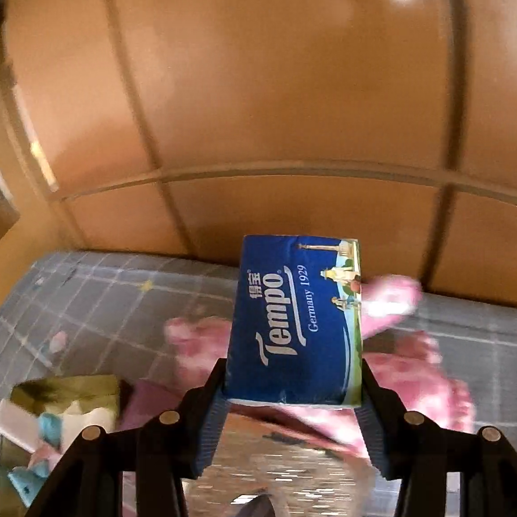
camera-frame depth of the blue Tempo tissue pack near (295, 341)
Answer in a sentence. Relative to the camera, the blue Tempo tissue pack near (295, 341) sits at a depth of 103 millimeters.
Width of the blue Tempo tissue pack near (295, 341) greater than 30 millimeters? yes
